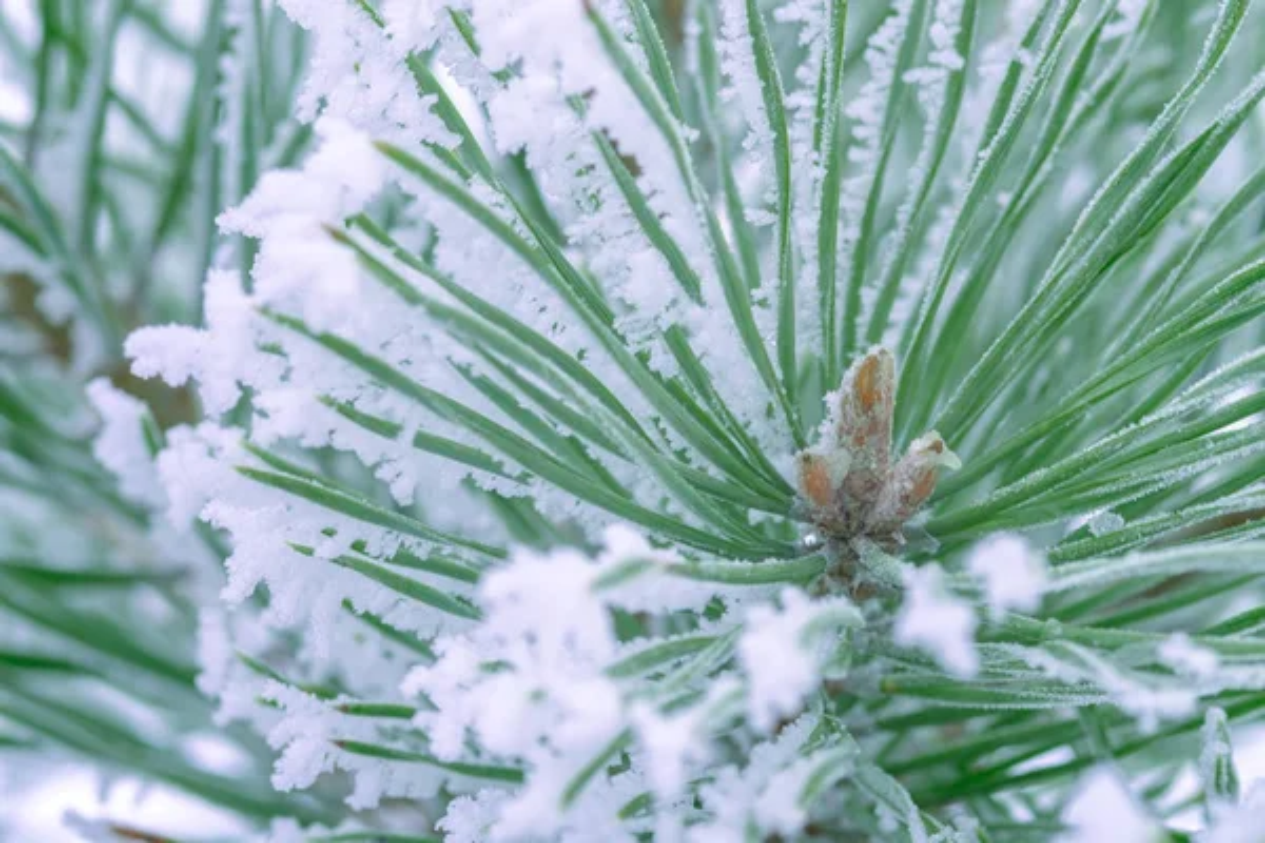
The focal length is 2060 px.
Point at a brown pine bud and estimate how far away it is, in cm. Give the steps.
Location: (869, 409)
Edge pixels: (865, 466), (873, 348)
Apparent size = sqrt((873 - 865)**2 + (466 - 348)**2) = 118 px
Physical size ~ 1.2 cm
Distance from the camera = focal length * physical size / apparent size = 2060 * 1.2 / 118 = 20.9 cm
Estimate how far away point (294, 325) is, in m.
0.185
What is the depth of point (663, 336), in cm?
20.7
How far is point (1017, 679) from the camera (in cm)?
20.3
